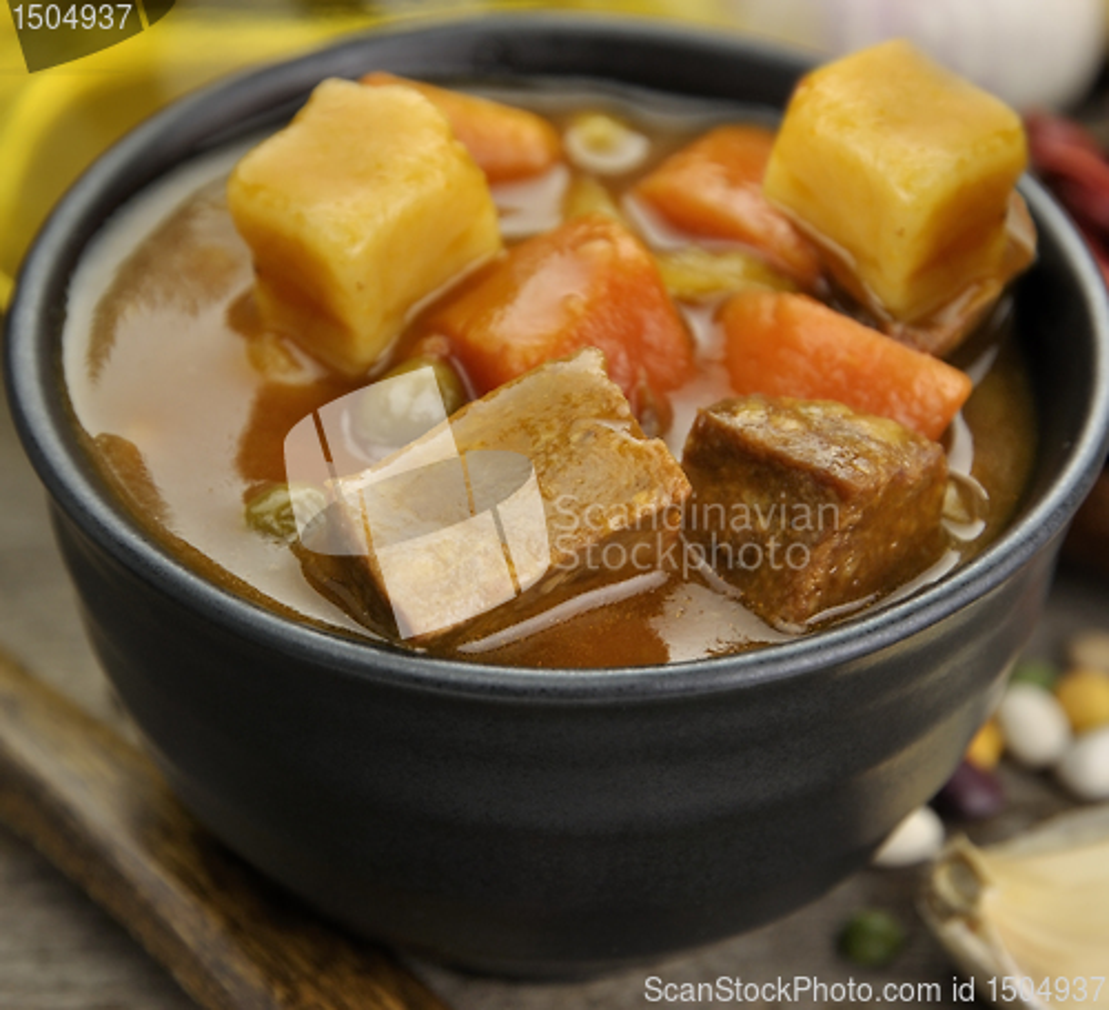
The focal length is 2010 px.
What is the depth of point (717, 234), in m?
0.262
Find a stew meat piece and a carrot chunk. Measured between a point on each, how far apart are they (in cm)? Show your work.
Stew meat piece: at (504, 509), depth ~ 21.6 cm
Carrot chunk: at (571, 309), depth ~ 23.5 cm
Gap across the image ~ 2.4 cm
Depth gap = 23.5 - 21.6 = 1.9 cm
Distance = sqrt(gap across the image**2 + depth gap**2) = sqrt(2.4**2 + 1.9**2) = 3.1 cm
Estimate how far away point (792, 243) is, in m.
0.257
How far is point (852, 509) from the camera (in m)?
0.219
